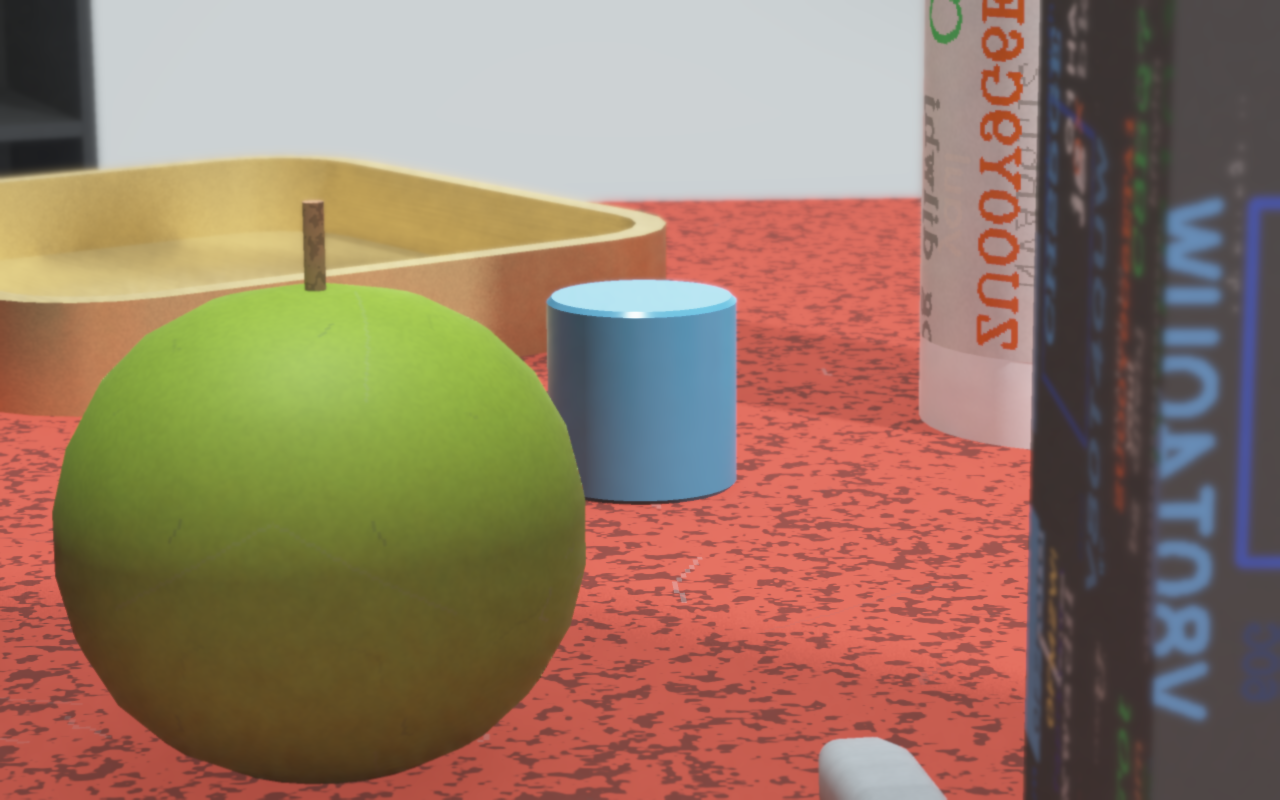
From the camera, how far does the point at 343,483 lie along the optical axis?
0.325 meters

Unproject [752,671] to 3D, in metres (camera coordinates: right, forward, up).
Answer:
(0.015, 0.395, -0.035)

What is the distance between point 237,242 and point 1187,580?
529 mm

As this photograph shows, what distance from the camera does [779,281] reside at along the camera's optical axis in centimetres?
68.1

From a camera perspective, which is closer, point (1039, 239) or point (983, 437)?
point (1039, 239)

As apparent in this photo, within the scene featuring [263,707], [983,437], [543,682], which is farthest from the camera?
[983,437]

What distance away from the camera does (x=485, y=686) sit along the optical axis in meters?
0.339

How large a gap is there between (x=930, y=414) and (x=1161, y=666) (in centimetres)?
32.5

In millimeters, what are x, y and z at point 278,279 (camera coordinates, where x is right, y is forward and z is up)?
(-67, 566, 22)

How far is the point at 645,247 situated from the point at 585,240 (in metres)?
0.014

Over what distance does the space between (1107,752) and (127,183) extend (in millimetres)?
510

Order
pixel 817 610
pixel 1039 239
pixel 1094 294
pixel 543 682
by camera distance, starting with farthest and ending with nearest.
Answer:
1. pixel 817 610
2. pixel 543 682
3. pixel 1039 239
4. pixel 1094 294

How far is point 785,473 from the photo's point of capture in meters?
0.502

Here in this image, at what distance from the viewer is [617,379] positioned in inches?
18.79

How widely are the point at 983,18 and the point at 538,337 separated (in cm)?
13.0

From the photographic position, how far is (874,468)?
1.657ft

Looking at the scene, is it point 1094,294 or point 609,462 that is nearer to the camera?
point 1094,294

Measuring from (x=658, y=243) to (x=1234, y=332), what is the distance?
417 millimetres

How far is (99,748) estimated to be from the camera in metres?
0.366

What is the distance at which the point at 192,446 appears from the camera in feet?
1.078

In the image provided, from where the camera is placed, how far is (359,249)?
708mm

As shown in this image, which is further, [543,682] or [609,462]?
[609,462]

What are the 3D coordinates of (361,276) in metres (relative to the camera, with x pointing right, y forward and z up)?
(-0.052, 0.573, 0.023)
